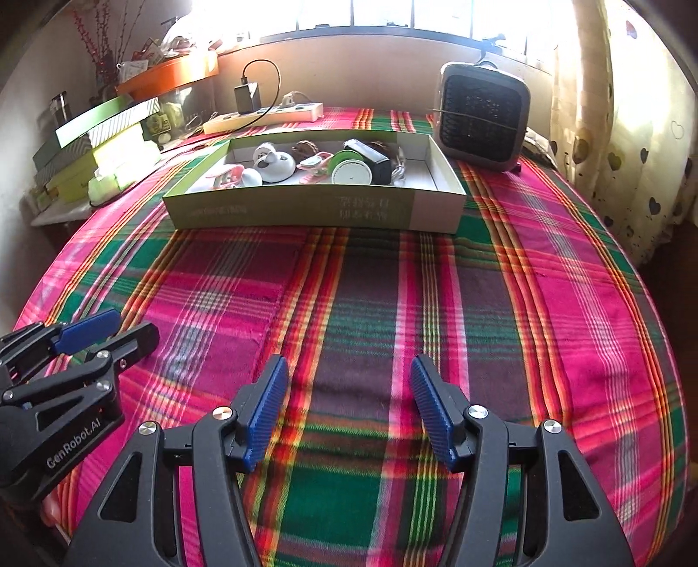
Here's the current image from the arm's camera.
### camera to the spot at pixel 329,492 distance pls
Answer in a sentence.
It's about 8.8 cm away.

### When you look at this photo, can you tell me which of the two, the spot at pixel 147,301 or the small heater at 482,117, is positioned farther away from the camera that took it? Tell me briefly.
Probably the small heater at 482,117.

### Please report the distance between the lens and the plaid counter at 393,305. Tell me briefly.
15.0 cm or so.

### how far the small heater at 482,117 from the plaid counter at 393,305
Answer in a sentence.
It's about 26.0 cm.

### Depth ordering question: the spot at pixel 281,303 in front of the spot at pixel 307,497 relative to the camera? Answer yes or no.
No.

### From the camera, how far is the spot at pixel 425,310? Tell me briefly.
Around 14.8 cm.

### How far does the spot at pixel 277,205 lie from the point of view of this shot? Tell me briefly.
Looks like 18.2 cm.

